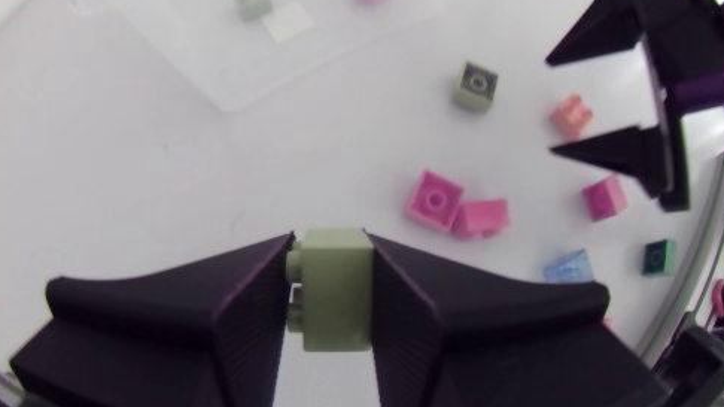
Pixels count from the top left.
Let me check the distance from the point at 222,134 to the pale green brick seen at 337,300. Measure in mm.
199
please estimate depth for the pale green brick seen at 337,300
Measure in mm.
95
Check: the point at 219,197 nearer than 100 millimetres to camera? Yes or no?
No
